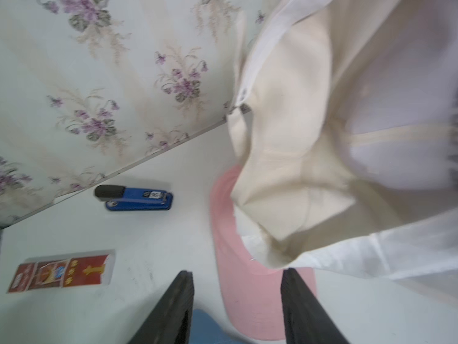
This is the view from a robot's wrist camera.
Q: Tell me the distance from the viewpoint to the blue stapler.
a) 424 millimeters
b) 646 millimeters
c) 985 millimeters
A: a
Q: To pick up the blue stapler, how wide is it across?
a) 244 millimeters
b) 114 millimeters
c) 53 millimeters
A: c
